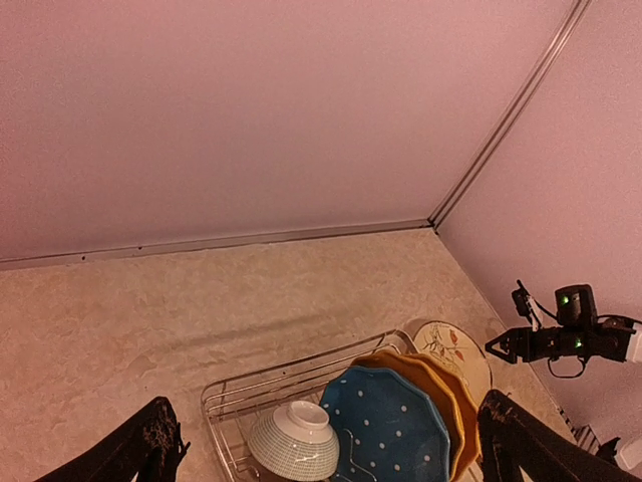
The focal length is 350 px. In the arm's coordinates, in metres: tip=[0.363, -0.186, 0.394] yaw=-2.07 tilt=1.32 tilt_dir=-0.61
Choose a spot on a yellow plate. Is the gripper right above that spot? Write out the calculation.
Yellow plate: pixel (411, 369)
Going straight down, the gripper lands: below the image
Error right in the image ~ 0.187 m
Error up in the image ~ 0.146 m
Image right, in the arm's axes = (cos(yaw), sin(yaw)) = (cos(-2.07), sin(-2.07)) = (-0.479, -0.878)
Image up, in the arm's axes = (-sin(yaw), cos(yaw)) = (0.878, -0.479)
Move = error right * image right + error up * image up = 0.187 * (-0.479, -0.878) + 0.146 * (0.878, -0.479) = (0.039, -0.234) m
Goal = tip + move = (0.363, -0.186) + (0.039, -0.234) = (0.402, -0.420) m
Length of the move = sqrt(0.039**2 + (-0.234)**2) = 0.237 m
Lined up (within 0.02 m)? 0.237 >= 0.02, so no
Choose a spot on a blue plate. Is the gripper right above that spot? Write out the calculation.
Blue plate: pixel (388, 426)
Going straight down, the gripper lands: below the image
Error right in the image ~ 0.178 m
Error up in the image ~ 0.094 m
Image right, in the arm's axes = (cos(yaw), sin(yaw)) = (cos(-2.07), sin(-2.07)) = (-0.479, -0.878)
Image up, in the arm's axes = (-sin(yaw), cos(yaw)) = (0.878, -0.479)
Move = error right * image right + error up * image up = 0.178 * (-0.479, -0.878) + 0.094 * (0.878, -0.479) = (-0.003, -0.201) m
Goal = tip + move = (0.363, -0.186) + (-0.003, -0.201) = (0.360, -0.387) m
Length of the move = sqrt((-0.003)**2 + (-0.201)**2) = 0.201 m
Lined up (within 0.02 m)? 0.201 >= 0.02, so no
